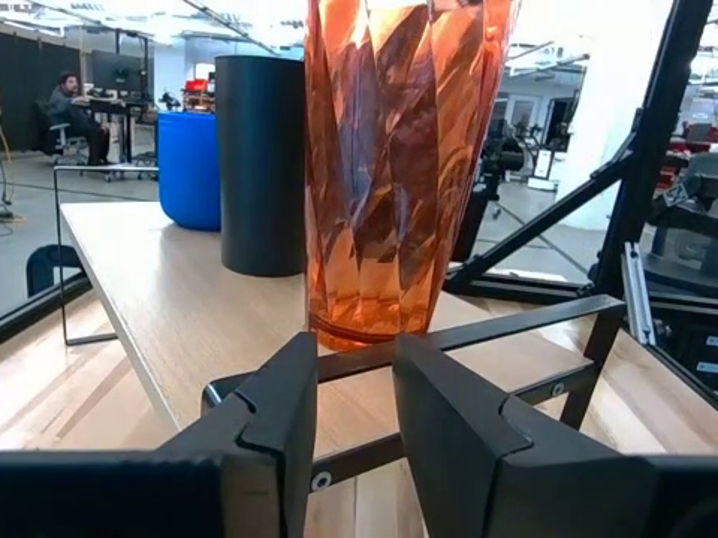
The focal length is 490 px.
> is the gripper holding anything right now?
no, its fingers are open and there's nothing gripped between them.
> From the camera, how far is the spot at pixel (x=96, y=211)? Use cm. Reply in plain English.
Around 41 cm.
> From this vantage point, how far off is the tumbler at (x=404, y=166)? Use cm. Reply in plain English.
About 19 cm.
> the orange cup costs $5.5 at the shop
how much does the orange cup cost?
it costs $5.5.
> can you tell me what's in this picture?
a robot gripper's view of a light wooden surface with a clear orange faceted cup, a black cylinder and a blue container on it, in a big open workspace with someone sitting at a desk in the background.
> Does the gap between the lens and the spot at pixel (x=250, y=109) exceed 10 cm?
yes
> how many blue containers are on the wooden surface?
there's one.
